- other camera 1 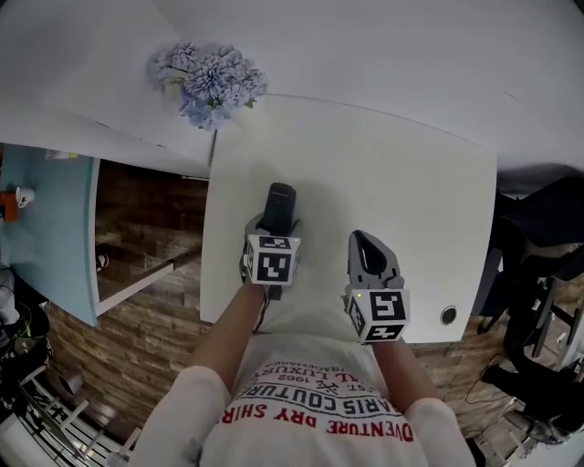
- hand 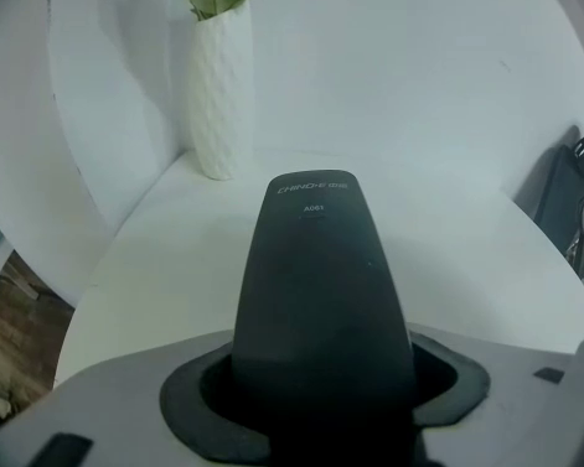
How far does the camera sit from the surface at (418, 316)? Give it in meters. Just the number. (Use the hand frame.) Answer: 0.125
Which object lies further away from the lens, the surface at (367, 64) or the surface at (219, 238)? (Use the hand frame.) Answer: surface at (367, 64)
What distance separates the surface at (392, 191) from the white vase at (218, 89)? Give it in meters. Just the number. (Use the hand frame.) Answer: 0.264
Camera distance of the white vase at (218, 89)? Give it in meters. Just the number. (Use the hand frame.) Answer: 0.167
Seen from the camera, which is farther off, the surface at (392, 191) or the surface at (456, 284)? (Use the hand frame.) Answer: surface at (392, 191)
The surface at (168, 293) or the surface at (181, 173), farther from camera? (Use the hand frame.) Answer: surface at (181, 173)
